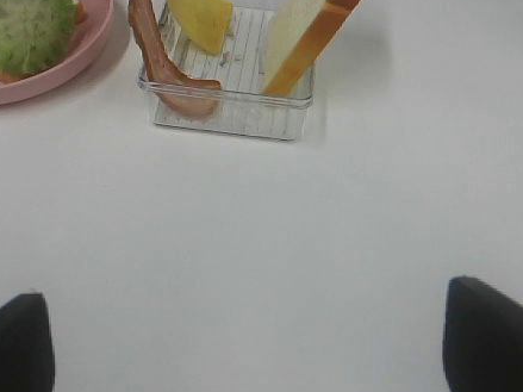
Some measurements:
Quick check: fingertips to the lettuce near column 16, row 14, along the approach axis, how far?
Approx. 388 mm.

